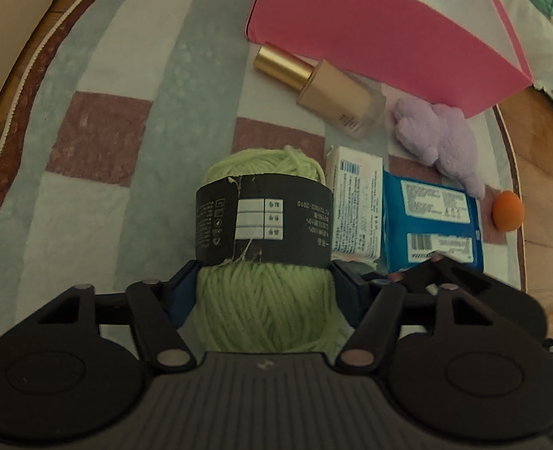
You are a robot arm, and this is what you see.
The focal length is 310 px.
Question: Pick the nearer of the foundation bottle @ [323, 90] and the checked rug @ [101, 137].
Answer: the checked rug

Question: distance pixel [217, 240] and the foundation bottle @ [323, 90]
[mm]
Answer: 148 millimeters

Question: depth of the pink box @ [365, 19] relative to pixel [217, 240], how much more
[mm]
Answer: 65 millimeters

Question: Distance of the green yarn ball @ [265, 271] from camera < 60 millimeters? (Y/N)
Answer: N

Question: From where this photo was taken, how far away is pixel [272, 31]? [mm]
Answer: 223 millimeters

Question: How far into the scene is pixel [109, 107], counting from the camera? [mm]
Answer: 191 millimeters

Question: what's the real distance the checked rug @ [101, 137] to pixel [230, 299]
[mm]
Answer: 150 millimeters

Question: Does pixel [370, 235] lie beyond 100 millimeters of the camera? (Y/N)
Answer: Y

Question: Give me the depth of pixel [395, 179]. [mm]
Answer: 232 millimeters

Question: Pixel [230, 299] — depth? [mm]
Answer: 123 millimeters

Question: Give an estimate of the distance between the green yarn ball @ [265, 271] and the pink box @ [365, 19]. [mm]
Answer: 202 millimeters

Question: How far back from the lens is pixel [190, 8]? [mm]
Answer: 230 millimeters

